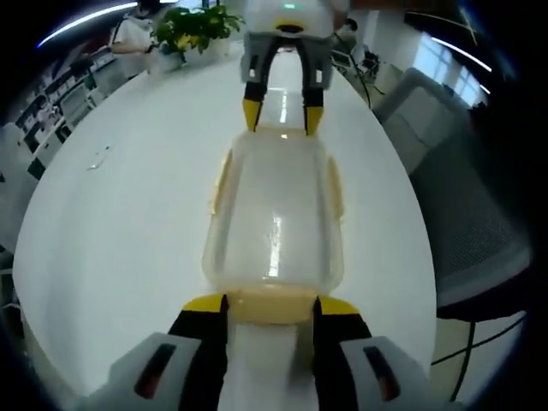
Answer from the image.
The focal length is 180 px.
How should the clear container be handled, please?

Hold it gently by its rim at both ends and keep it level.

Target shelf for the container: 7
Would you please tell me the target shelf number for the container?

Shelf 7.

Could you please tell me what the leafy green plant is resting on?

The white table.

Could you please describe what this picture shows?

Two grippers with yellow-tipped fingers are at opposite ends of a translucent rectangular container on a white table in an office-like room.

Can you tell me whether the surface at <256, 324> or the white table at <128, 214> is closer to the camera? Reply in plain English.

Closer: the surface at <256, 324>

